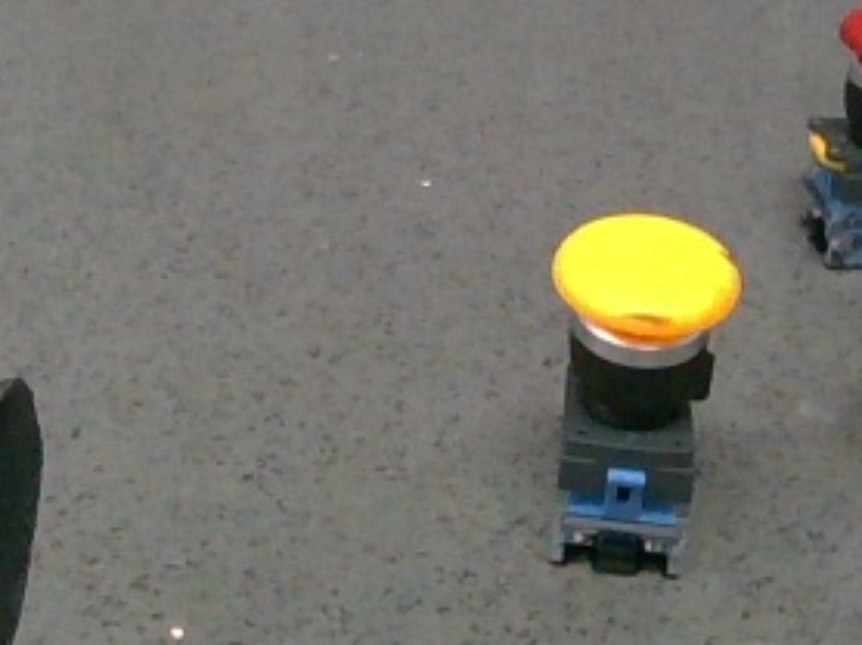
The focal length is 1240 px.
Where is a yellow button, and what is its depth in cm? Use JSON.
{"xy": [646, 277], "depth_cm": 26.0}
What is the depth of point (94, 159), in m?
0.439
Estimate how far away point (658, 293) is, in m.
0.256
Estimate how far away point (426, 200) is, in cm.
42.0
